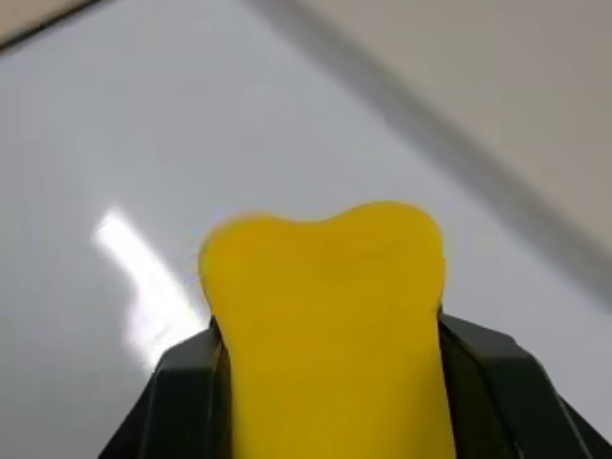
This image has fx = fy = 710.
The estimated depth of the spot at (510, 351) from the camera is 86 mm.
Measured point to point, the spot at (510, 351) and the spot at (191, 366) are 38 mm apart.
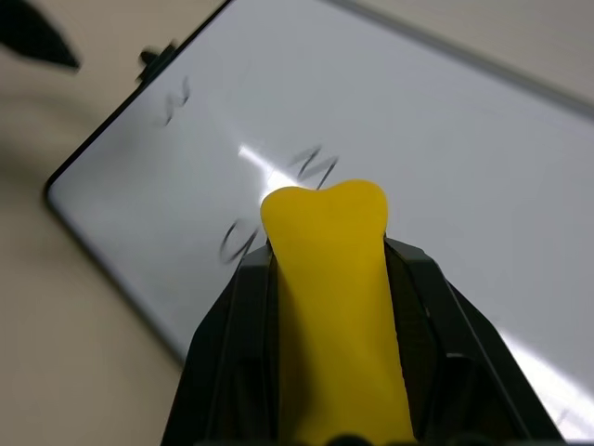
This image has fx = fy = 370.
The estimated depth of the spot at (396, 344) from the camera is 82 mm.
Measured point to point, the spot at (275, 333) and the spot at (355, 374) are 20 mm apart.
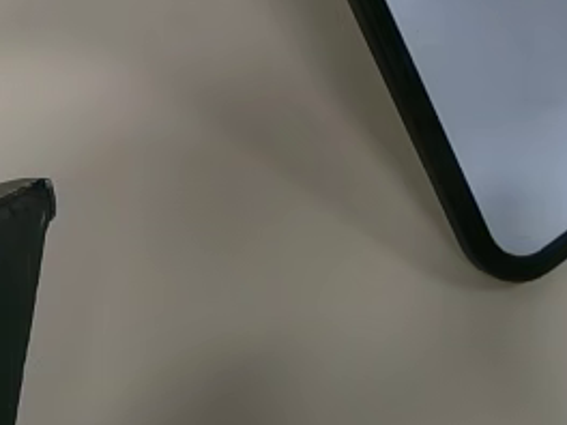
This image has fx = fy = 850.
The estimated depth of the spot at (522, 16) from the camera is 146 mm.
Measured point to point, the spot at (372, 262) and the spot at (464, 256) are 18 mm apart.
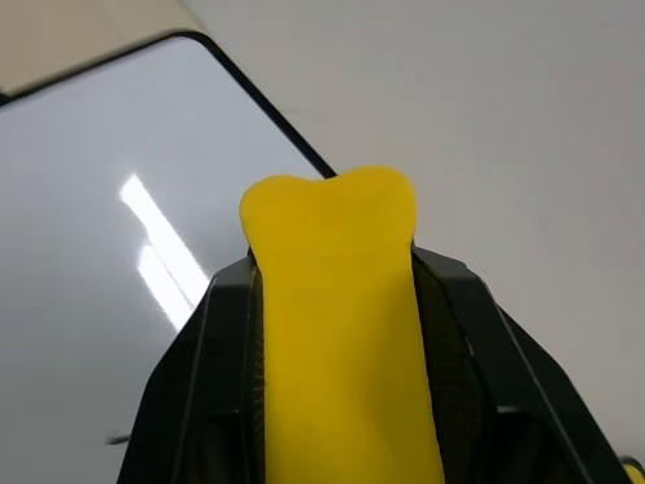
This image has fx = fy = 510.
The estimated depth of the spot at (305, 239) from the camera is 96 mm.
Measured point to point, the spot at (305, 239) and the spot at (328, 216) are 7 mm apart.
